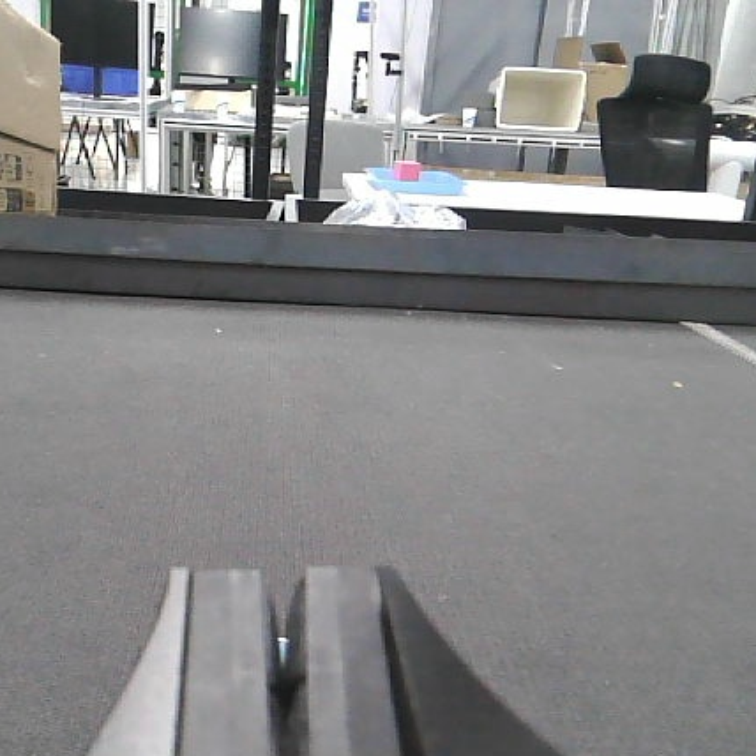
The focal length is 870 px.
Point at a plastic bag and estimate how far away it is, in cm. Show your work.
Location: (373, 211)
Edges: (340, 207), (455, 212)
Apparent span = √((455 - 340)² + (212 - 207)²) = 115 px
Actual span ≈ 21.2 cm
Distance = focal length · actual span / apparent span = 870 · 21.2 / 115 = 160.4 cm
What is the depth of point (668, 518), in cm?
50.1
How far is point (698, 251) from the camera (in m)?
0.889
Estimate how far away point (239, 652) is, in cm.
9.4
